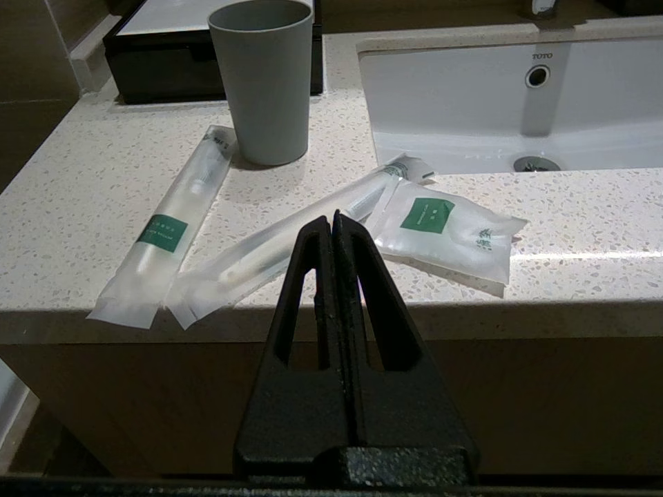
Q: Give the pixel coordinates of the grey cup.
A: [264, 76]
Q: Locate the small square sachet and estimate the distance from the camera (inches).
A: [446, 231], 11.2in
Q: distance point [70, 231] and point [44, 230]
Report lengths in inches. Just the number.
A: 0.8
